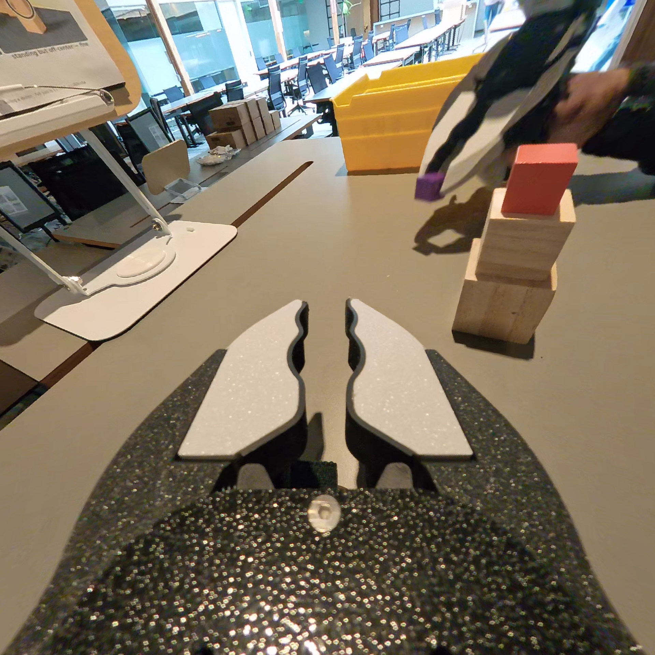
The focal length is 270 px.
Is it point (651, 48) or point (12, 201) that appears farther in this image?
point (12, 201)

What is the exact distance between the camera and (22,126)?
0.858ft

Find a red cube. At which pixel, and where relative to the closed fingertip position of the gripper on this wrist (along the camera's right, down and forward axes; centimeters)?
(538, 184), offset (10.6, -6.2, -0.6)

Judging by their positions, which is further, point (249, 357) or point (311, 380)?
point (311, 380)

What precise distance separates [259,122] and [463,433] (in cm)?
306.9

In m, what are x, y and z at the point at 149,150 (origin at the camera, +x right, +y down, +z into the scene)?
(-1.345, -1.337, 2.073)

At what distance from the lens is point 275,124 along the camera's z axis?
2.636m

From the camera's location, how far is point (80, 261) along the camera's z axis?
1480mm

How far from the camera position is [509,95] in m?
0.227

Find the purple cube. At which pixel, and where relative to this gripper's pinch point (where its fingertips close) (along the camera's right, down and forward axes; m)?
(428, 186), offset (0.093, -0.119, 0.106)

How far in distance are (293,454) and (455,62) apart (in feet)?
2.180

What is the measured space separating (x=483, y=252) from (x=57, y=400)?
1.135ft

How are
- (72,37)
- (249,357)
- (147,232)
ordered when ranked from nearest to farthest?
(249,357) < (72,37) < (147,232)

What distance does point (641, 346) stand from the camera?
181 mm

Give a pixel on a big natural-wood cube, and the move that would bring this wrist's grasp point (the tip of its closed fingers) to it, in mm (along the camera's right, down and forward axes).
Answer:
[503,308], offset (117, -3, 39)

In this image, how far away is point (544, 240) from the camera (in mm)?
150

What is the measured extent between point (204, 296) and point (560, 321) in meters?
0.322

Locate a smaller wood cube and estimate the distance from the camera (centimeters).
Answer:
(524, 244), 15.5 centimeters

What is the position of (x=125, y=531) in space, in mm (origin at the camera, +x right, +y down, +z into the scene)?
(-37, 37, 50)

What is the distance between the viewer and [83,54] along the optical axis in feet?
0.984

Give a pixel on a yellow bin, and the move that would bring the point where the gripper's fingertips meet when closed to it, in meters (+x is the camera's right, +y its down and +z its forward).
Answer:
(386, 134), offset (0.090, -0.283, 0.274)

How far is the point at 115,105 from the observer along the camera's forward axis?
33.1cm
